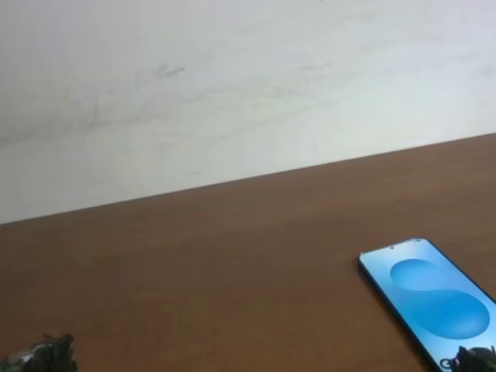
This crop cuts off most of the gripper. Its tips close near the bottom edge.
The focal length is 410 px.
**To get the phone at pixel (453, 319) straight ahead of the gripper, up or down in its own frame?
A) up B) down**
B

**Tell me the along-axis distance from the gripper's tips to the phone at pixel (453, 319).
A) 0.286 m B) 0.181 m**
B

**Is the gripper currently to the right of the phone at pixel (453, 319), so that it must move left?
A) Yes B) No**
B

